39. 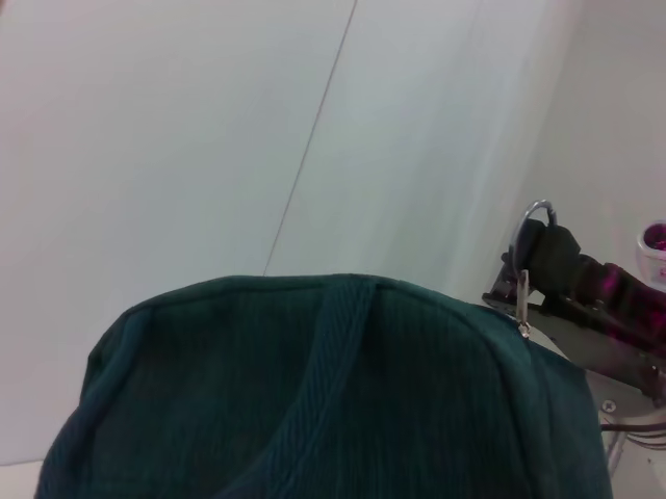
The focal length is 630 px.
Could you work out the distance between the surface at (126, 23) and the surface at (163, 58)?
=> 4.3 cm.
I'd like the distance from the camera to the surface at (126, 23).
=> 44.1 cm.
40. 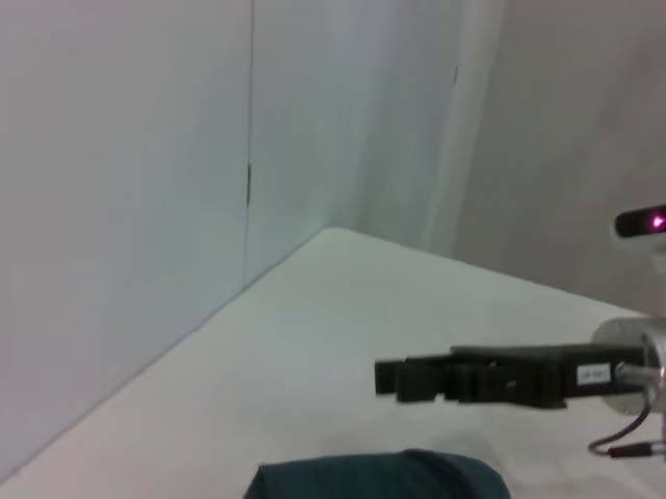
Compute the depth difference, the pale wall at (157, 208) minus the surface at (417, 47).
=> -42.2 cm.
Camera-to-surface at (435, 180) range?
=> 124.6 cm.
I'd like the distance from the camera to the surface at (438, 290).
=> 73.3 cm.
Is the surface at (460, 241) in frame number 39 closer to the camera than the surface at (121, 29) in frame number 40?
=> No.
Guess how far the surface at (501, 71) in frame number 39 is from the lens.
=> 112.3 cm.
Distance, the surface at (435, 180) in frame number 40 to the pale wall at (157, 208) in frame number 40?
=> 83.1 cm.
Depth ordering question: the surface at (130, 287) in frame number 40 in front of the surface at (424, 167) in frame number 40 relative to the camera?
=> Yes.
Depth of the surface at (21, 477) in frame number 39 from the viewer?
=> 45.6 cm.
